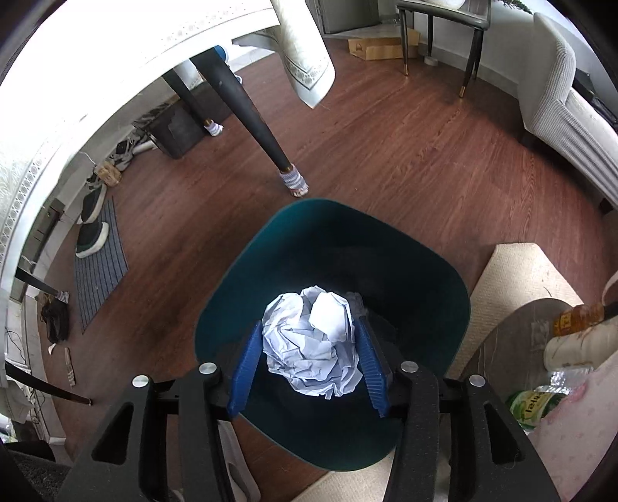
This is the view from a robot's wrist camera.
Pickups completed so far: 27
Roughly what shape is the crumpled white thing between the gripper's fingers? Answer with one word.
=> Round
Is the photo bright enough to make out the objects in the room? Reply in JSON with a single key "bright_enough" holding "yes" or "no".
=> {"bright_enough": "yes"}
please estimate depth for the paper ball at pixel (309, 347)
I need it in millimetres.
=> 104mm.
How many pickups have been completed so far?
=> 27 pickups
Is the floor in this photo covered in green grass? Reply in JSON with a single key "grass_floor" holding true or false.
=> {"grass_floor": false}
